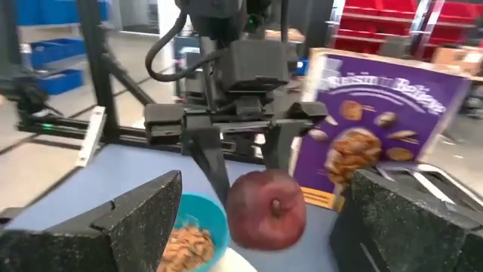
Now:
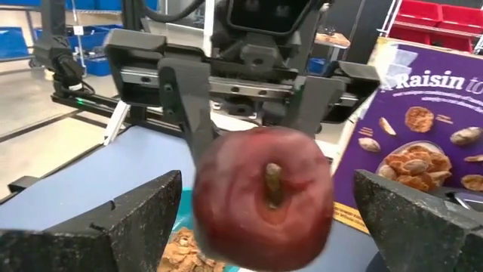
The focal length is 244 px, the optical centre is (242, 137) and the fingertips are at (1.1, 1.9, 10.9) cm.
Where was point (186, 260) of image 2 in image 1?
[178, 254]
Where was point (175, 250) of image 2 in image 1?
[169, 247]
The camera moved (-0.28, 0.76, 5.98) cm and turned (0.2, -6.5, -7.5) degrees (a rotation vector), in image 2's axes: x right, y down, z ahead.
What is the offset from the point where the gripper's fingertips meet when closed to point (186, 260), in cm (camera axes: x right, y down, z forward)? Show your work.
In image 1: (178, 254)
Lens distortion: small
Without the rotation = (178, 254) rotated by (-0.2, 6.5, 7.5) degrees = (192, 245)
Parallax in y = 245 - 260 = -15 px
Pixels from centre = 245 - 137 = 108 px
Depth = (focal length × move down - pixels from centre × move ahead) / parallax = (244 × 0.76 - 108 × 5.98) / (-15) = (185.44 - 645.84) / (-15) = -460.4 / (-15) = 30.7 cm
Right of the camera ≈ -7.2 cm
Down from the camera ≈ 15.6 cm
From the fingertips = (right, down, depth) - fingertips = (-7.2, 15.6, 30.7) - (1.1, 1.9, 10.9) = (-8.3, 13.7, 19.8) cm
Is that point where the fingertips would close? no
